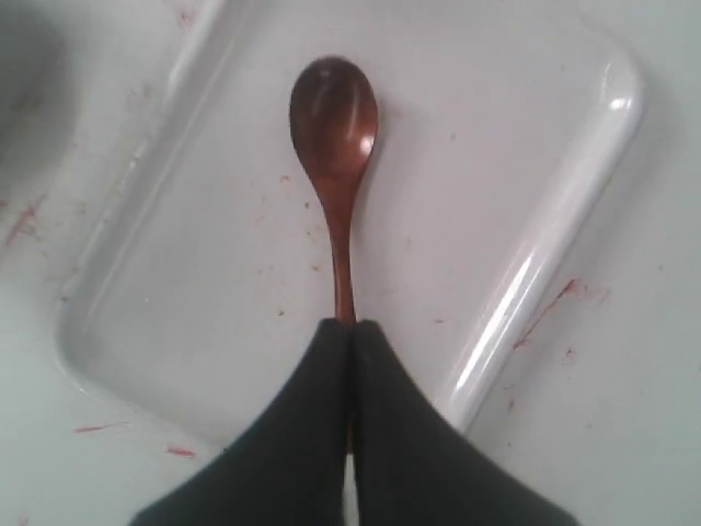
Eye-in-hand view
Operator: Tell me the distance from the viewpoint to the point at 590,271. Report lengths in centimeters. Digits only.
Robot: 27.0
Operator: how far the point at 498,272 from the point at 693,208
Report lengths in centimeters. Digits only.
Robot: 10.3
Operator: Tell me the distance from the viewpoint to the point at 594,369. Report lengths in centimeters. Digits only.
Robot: 26.8
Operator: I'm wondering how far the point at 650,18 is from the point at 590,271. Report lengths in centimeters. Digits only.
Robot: 13.1
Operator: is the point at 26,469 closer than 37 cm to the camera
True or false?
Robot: True
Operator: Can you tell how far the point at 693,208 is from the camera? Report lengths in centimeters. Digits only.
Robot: 27.3
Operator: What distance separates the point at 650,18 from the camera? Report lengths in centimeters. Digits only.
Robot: 27.4
